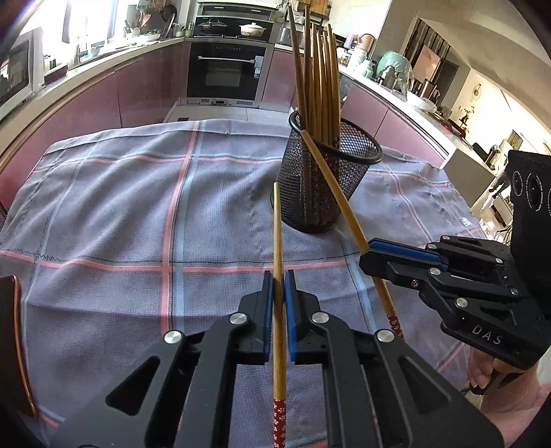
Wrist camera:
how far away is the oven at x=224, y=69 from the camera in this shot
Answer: 171.1cm
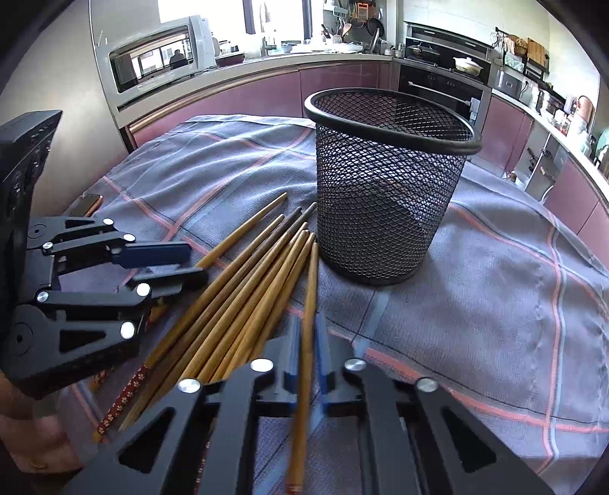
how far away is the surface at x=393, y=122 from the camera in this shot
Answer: 12.5cm
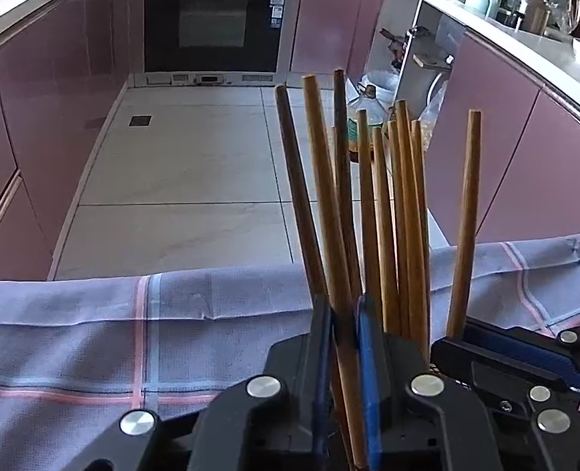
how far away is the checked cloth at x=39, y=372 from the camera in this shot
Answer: 24.3cm
